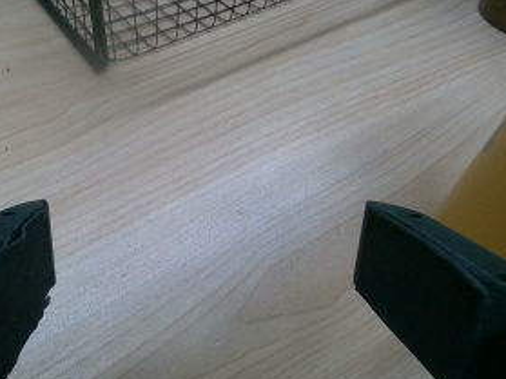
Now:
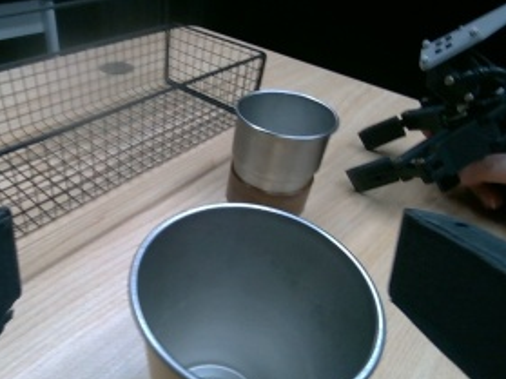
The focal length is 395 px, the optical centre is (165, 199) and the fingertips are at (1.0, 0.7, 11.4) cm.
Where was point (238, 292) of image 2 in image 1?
out of view
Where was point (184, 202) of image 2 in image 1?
[415, 13]
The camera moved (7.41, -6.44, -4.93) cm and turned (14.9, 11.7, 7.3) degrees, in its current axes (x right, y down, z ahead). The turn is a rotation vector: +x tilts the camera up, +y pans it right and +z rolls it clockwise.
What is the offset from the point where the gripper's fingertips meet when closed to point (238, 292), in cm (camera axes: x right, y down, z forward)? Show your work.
In image 1: out of view, so can't triangulate
Estimated depth: about 19.0 cm
Right of the camera = (x - centre x) * depth / focal length = (238 - 165) * 19.0 / 395 = 3.5 cm
Down from the camera = (y - centre y) * depth / focal length = (292 - 199) * 19.0 / 395 = 4.5 cm
Offset = (right, down, depth) - fingertips = (3.5, 4.5, 19.0) - (1.0, 0.7, 11.4) = (2.5, 3.8, 7.6) cm
Between the fingers? no
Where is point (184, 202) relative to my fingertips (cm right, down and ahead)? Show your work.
In image 1: (415, 13)
Lens distortion: small
Without the rotation = (415, 13) rotated by (-14.9, -11.7, -7.3) degrees = (284, 118)
Disparity in x = 284 - 184 = 100 px
Pixels from centre = 284 - 165 = 119 px
Depth = (focal length * move right - pixels from centre * move ahead) / disparity = (395 * 7.41 - 119 * (-4.93)) / 100 = (2926.95 - (-586.67)) / 100 = 3513.62 / 100 = 35.1 cm
Right of the camera = (x - centre x) * depth / focal length = (184 - 165) * 35.1 / 395 = 1.7 cm
Down from the camera = (y - centre y) * depth / focal length = (202 - 199) * 35.1 / 395 = 0.3 cm
Offset = (right, down, depth) - fingertips = (1.7, 0.3, 35.1) - (1.0, 0.7, 11.4) = (0.7, -0.4, 23.7) cm
Between the fingers? no
